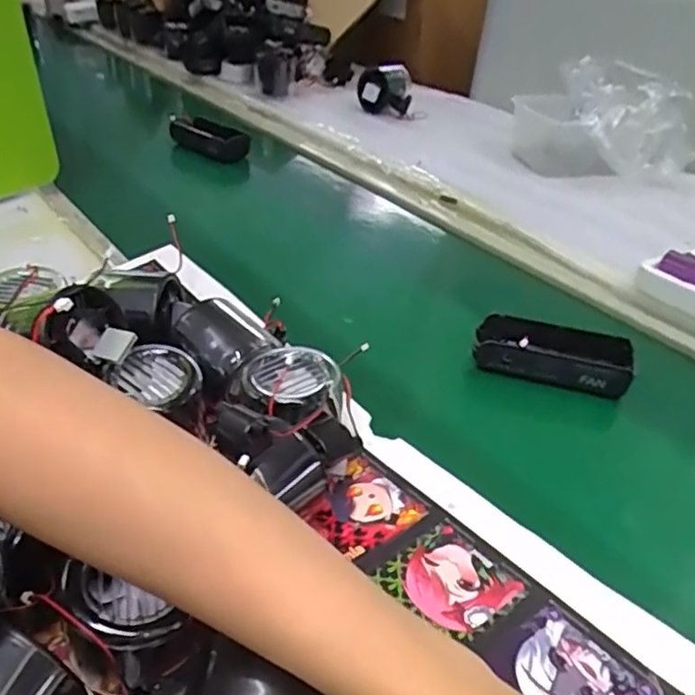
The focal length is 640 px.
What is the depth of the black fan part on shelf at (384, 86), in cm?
88.7
